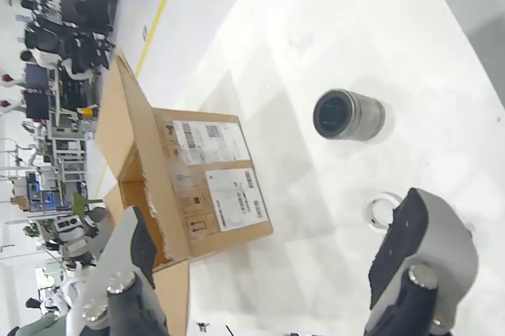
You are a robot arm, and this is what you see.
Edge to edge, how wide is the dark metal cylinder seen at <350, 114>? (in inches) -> The dark metal cylinder seen at <350, 114>: about 1.8 in.
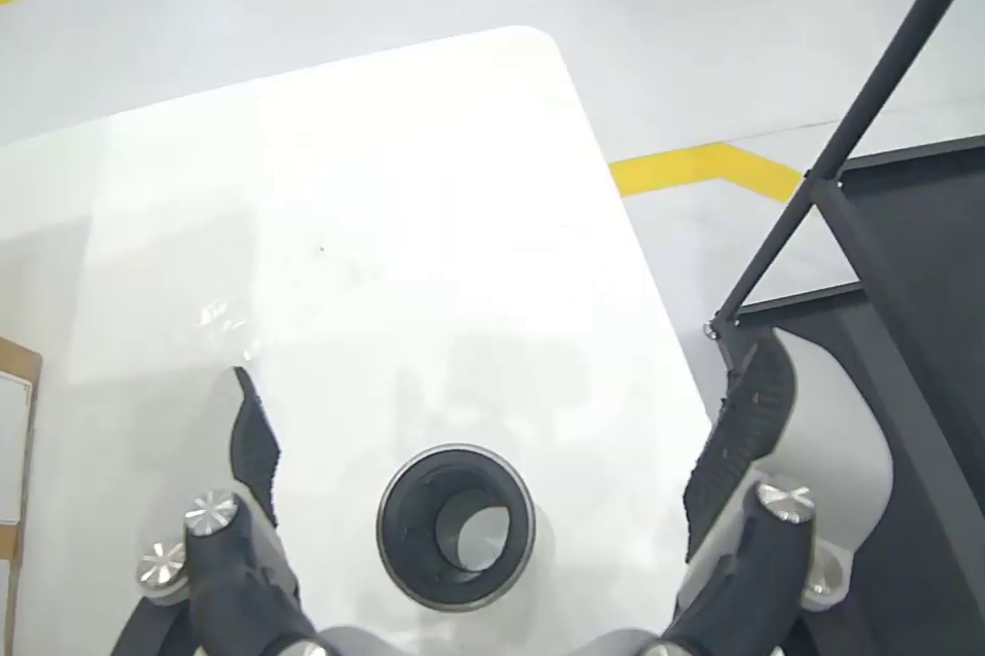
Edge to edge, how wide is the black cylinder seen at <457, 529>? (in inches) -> The black cylinder seen at <457, 529>: about 1.9 in.
